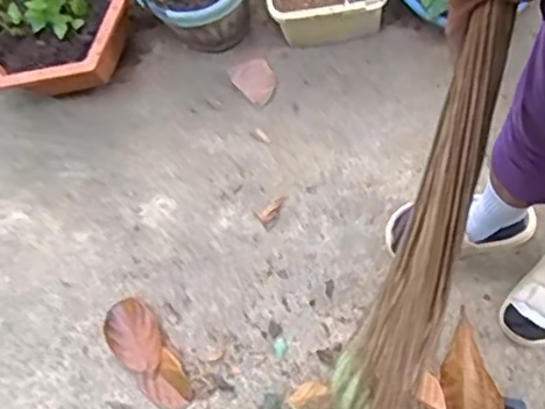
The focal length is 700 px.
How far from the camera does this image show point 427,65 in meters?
1.195

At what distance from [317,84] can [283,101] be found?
66mm

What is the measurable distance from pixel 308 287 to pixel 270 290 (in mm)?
60

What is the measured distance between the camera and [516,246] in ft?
3.478

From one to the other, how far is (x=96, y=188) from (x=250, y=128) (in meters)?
0.271

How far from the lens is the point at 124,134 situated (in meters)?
1.237

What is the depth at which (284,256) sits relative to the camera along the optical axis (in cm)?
113.7

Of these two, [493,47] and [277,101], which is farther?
[277,101]

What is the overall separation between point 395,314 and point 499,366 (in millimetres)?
376

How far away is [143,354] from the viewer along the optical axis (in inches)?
43.83

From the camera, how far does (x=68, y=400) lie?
112.8 centimetres

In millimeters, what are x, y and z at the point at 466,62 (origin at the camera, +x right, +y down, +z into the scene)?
(160, -117, 566)

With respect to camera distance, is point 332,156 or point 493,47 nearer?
point 493,47

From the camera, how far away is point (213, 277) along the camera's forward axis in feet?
3.748

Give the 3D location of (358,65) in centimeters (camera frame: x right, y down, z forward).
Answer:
(15.1, -23.7, 121.4)

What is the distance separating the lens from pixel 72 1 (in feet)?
3.763

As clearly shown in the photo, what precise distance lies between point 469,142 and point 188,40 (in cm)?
76.3

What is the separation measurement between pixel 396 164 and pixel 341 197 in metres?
0.106

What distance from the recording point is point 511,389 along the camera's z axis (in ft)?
3.299

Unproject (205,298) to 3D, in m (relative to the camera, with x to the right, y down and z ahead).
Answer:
(-0.102, 0.152, 1.136)
